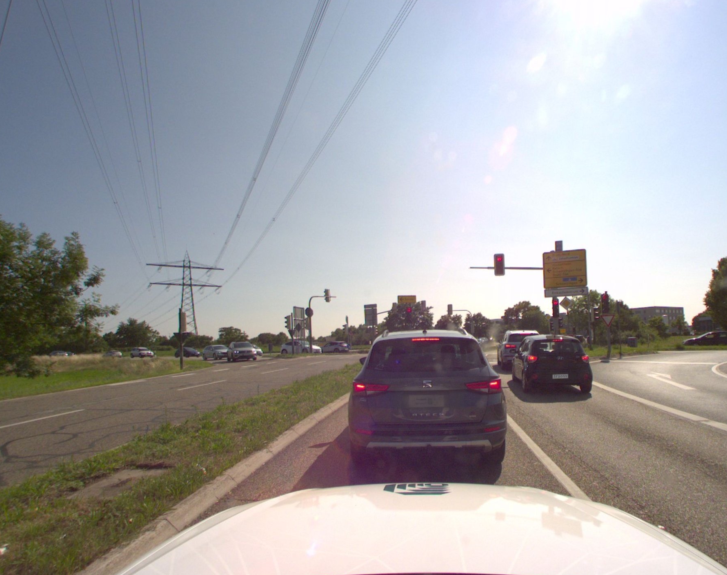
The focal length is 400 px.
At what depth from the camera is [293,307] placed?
35414 mm

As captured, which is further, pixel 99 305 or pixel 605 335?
pixel 605 335

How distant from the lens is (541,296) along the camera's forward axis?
23577 millimetres

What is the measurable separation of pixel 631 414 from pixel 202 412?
330 inches

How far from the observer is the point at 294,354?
33669 mm

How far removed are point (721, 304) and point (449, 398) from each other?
46.7 m

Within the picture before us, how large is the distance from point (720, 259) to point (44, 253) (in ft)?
169

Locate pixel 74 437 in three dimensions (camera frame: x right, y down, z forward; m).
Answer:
(-4.34, 2.29, 6.41)

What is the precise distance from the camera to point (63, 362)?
172 ft

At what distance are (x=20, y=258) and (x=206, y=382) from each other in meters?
6.42

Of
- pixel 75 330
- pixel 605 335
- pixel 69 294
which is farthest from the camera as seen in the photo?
pixel 605 335

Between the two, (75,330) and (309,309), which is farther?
(309,309)

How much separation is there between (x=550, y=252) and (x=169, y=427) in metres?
23.1

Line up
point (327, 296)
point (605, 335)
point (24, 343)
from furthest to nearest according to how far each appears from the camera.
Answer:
point (605, 335), point (327, 296), point (24, 343)

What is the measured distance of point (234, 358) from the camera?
106 feet

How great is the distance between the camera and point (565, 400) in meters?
8.04

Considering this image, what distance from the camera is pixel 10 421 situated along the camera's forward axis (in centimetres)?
819

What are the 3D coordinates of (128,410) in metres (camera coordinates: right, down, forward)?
(-4.94, 2.65, 8.92)

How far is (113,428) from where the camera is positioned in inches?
281

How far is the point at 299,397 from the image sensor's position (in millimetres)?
8854

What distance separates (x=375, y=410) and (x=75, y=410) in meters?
8.22

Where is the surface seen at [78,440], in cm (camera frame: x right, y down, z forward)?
(-421, 229, 629)

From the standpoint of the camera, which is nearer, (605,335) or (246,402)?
(246,402)
